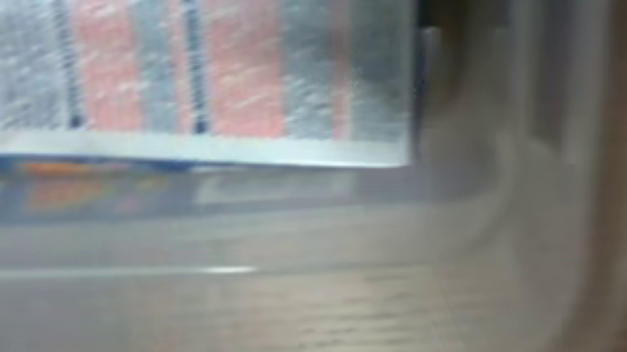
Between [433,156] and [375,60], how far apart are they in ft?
0.153

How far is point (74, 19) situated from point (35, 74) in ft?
0.049

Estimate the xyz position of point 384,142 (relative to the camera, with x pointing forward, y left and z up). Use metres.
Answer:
(0.136, -0.015, 0.007)

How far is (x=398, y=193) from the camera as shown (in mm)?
174

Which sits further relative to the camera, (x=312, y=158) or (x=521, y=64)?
(x=521, y=64)

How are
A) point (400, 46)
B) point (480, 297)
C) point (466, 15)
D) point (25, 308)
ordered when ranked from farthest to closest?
point (25, 308)
point (480, 297)
point (466, 15)
point (400, 46)

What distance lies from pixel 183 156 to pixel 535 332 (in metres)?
0.107

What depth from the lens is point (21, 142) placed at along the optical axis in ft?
0.495

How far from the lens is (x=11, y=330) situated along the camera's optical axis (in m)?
0.203

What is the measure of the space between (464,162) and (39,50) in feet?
0.323

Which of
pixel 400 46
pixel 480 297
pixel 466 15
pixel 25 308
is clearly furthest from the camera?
pixel 25 308

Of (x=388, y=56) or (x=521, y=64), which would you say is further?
(x=521, y=64)

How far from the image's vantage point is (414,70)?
132mm

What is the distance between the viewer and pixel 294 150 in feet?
0.458

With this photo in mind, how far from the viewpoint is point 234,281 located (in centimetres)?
18.8

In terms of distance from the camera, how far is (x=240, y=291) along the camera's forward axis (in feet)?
0.618

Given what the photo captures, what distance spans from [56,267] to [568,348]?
0.145 meters

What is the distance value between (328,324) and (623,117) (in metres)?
0.097

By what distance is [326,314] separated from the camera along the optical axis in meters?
0.187

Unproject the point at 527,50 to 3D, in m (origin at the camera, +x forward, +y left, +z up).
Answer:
(0.160, -0.053, 0.031)

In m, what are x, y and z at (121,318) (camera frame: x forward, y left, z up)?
(0.196, 0.053, -0.040)

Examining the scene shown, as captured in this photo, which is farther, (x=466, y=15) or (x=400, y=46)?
(x=466, y=15)

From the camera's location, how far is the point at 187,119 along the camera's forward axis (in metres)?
0.142
